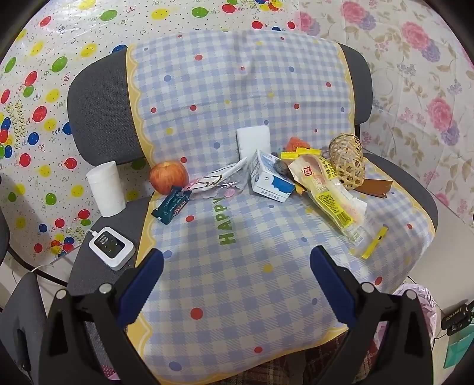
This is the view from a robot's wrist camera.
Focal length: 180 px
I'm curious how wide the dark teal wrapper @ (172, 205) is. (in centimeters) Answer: ~3.7 centimeters.
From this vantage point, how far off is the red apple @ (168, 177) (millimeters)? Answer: ~347 millimeters.
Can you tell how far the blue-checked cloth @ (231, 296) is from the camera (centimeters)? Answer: ~19.6 centimeters.
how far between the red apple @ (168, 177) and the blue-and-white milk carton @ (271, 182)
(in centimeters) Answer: ~20.2 centimeters.
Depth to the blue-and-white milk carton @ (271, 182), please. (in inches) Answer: ~11.3 inches.
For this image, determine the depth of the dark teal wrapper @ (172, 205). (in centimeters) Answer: ~31.4 centimeters.
